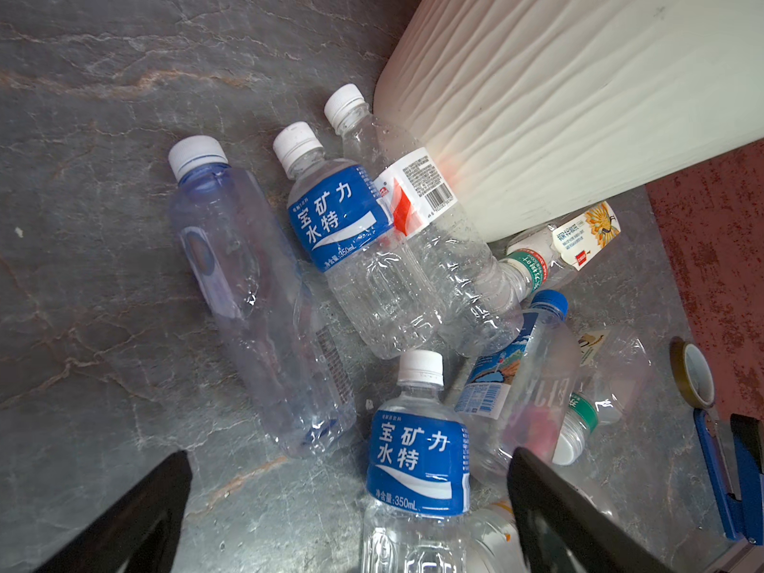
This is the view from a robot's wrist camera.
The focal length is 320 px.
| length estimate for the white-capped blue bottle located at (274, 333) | 0.18 meters. |
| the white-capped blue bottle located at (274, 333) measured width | 0.05 meters. |
